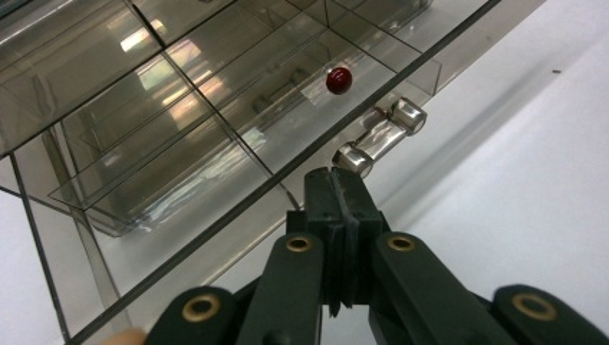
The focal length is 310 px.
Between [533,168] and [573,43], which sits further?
[573,43]

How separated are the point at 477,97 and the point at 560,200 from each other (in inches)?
2.51

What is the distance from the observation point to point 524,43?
17.4 cm

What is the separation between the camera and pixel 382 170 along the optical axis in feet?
0.51

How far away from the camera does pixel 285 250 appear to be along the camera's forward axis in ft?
0.22

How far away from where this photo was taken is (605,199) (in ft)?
0.41

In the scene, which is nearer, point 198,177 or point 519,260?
point 519,260

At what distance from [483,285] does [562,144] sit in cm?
7.7

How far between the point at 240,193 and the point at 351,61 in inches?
4.16

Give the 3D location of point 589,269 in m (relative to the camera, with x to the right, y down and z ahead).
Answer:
(0.105, 0.036, 0.114)

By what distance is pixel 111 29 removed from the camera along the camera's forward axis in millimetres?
108

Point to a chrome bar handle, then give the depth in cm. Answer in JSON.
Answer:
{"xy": [381, 130], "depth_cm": 10.3}

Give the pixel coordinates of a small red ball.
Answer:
(339, 79)

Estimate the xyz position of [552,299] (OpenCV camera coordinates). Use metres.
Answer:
(0.045, 0.023, 0.056)

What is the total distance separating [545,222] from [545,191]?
0.01m

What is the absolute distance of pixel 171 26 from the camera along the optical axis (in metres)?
0.12

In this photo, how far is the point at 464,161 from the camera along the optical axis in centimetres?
14.7

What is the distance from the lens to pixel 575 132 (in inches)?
5.56

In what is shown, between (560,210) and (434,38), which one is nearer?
(560,210)
